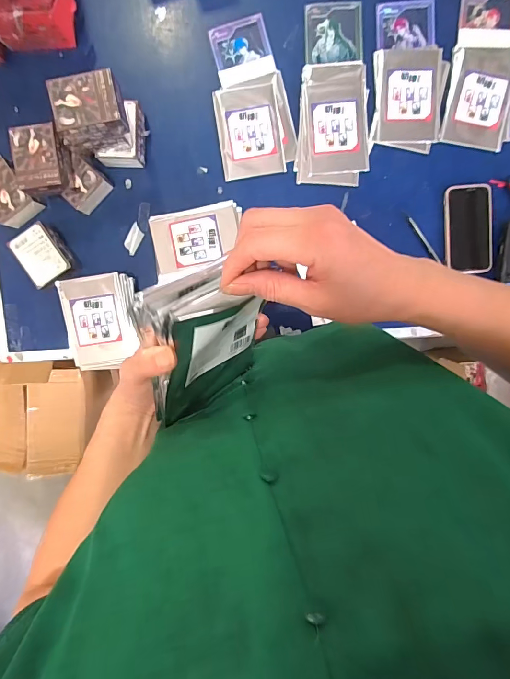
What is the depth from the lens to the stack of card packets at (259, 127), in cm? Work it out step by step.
Edges: (248, 80), (263, 176)
Physical size parallel to the image plane ~ 17.1 cm
Size in the image = sqrt((263 - 248)**2 + (176 - 80)**2) = 97 px
Focal length ~ 380 px
Depth = focal length * physical size / size in the image = 380 * 17.1 / 97 = 67.0 cm
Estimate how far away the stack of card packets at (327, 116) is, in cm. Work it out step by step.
Edges: (331, 63), (331, 185)
Physical size parallel to the image plane ~ 21.3 cm
Size in the image = 185 - 63 = 122 px
Depth = focal length * physical size / size in the image = 380 * 21.3 / 122 = 66.3 cm
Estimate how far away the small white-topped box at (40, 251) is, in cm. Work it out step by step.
Edges: (25, 229), (58, 277)
Physical size parallel to the image plane ~ 10.3 cm
Size in the image = sqrt((58 - 25)**2 + (277 - 229)**2) = 58 px
Depth = focal length * physical size / size in the image = 380 * 10.3 / 58 = 67.5 cm
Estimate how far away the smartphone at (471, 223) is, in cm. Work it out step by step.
Edges: (469, 184), (468, 274)
Physical size parallel to the image plane ~ 15.8 cm
Size in the image = sqrt((469 - 468)**2 + (274 - 184)**2) = 90 px
Depth = focal length * physical size / size in the image = 380 * 15.8 / 90 = 66.7 cm
